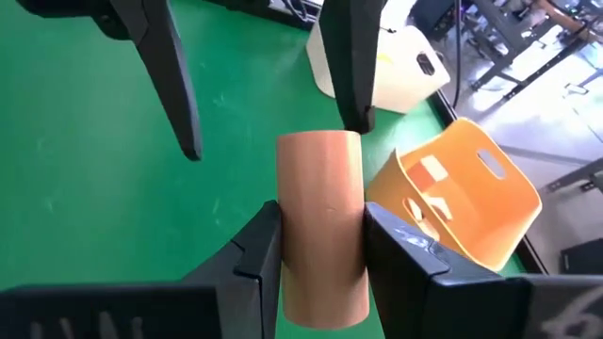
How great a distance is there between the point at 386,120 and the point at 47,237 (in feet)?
1.35

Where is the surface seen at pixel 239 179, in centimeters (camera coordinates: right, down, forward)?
(-5.7, 1.2, 29.0)

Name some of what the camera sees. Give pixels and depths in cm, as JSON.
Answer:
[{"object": "pale tan round block", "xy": [320, 226], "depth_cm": 8.8}]

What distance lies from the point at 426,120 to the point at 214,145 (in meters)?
0.37

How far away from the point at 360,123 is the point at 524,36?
3.51 meters

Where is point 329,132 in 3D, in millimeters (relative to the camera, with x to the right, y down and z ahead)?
(9, -10, 90)

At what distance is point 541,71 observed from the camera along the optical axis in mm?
3039

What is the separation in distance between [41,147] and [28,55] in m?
0.10

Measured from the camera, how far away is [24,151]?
22.3cm

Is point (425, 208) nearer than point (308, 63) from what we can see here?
Yes

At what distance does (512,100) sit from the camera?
3257 mm

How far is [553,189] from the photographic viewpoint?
252.9 centimetres

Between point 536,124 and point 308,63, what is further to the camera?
point 536,124

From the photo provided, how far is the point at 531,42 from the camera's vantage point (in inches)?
104.25

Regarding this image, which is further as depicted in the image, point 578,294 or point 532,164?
point 532,164

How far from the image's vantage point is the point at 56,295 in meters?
0.03

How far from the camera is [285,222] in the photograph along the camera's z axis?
0.09m

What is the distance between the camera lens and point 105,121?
263 millimetres
